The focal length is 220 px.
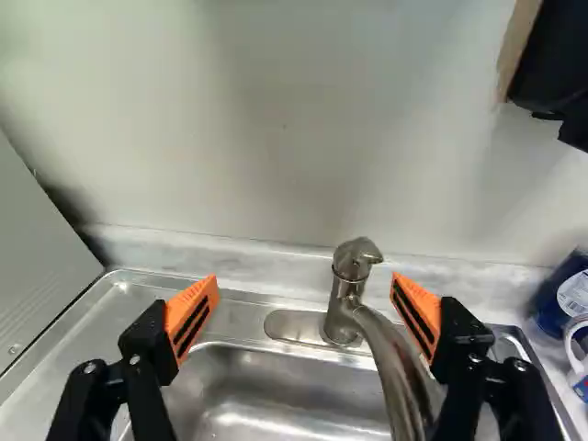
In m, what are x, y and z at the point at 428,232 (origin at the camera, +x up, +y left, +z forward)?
(-0.005, -0.204, 0.355)

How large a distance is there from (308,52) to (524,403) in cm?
31.2

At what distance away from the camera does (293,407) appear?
42.8 cm

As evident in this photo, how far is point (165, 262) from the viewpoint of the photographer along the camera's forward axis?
0.456 m

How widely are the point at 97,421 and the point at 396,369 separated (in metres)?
0.169

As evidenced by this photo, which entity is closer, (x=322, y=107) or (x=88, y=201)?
(x=322, y=107)

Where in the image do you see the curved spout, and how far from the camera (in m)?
(395, 367), 0.156 m

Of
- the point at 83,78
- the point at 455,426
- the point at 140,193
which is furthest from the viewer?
the point at 140,193

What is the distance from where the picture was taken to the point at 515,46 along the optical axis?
205 millimetres

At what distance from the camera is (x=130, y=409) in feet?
0.275

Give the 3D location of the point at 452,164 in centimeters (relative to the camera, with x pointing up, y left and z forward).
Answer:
(8.5, -19.6, 28.5)

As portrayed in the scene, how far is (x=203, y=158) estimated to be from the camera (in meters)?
0.330

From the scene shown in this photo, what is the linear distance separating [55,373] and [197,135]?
42.6 centimetres

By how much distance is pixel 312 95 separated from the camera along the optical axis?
0.259 meters

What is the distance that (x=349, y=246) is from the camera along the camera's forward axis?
0.837 ft

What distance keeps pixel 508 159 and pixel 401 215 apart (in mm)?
143

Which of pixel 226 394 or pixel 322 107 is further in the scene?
pixel 226 394

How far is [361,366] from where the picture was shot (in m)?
0.338
